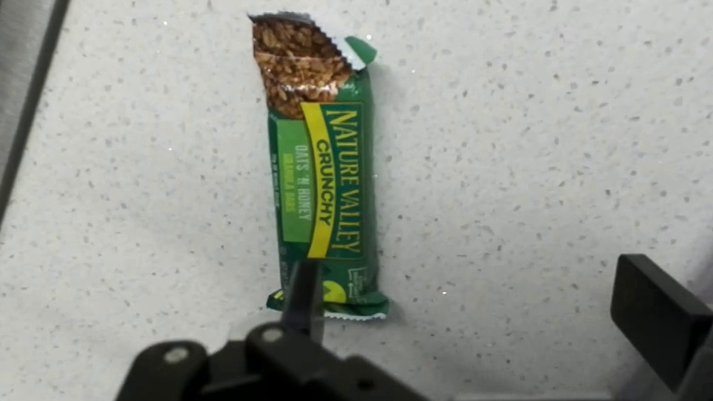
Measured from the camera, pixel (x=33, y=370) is 0.301 meters away.
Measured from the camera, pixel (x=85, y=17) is 0.247 meters away.
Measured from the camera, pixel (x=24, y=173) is 0.271 meters away.
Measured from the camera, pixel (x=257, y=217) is 0.257 meters away.
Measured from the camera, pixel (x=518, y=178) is 0.234 meters away.
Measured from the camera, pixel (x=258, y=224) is 0.258 meters away.
